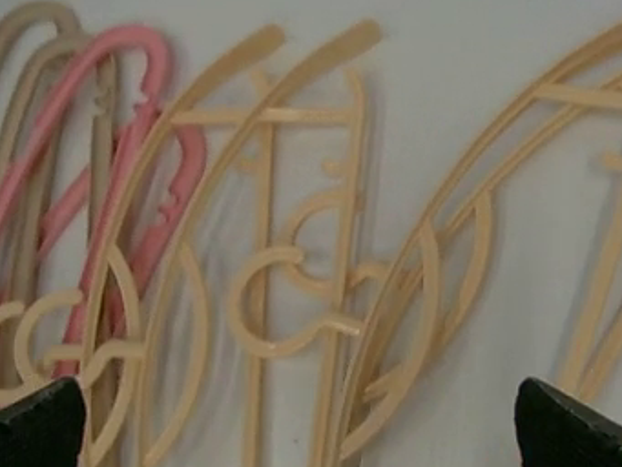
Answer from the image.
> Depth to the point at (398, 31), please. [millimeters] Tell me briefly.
The point at (398, 31) is at a depth of 452 mm.
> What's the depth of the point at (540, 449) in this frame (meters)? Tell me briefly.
From the viewpoint of this photo, the point at (540, 449) is 0.127 m away.
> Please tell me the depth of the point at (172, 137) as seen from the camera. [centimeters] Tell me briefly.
The range from the camera to the point at (172, 137) is 48.0 cm.
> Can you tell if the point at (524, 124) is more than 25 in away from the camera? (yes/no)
No.
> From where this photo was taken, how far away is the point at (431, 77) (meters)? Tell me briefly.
The point at (431, 77) appears at a camera distance of 0.435 m.
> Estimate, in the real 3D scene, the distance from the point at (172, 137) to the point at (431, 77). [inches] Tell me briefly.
The 3D distance between the point at (172, 137) and the point at (431, 77) comes to 6.8 in.
